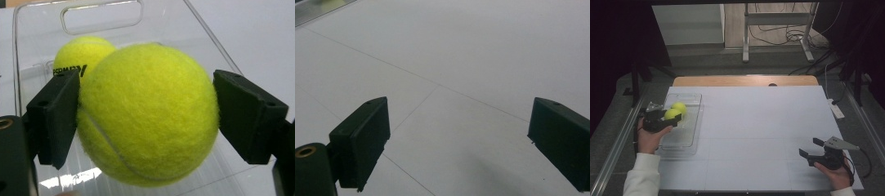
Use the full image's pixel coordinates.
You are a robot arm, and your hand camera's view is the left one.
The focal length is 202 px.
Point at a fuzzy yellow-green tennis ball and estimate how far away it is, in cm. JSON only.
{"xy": [147, 112], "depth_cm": 8.2}
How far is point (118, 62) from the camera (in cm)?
9.2
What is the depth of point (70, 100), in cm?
9.4
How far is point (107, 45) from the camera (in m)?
0.169
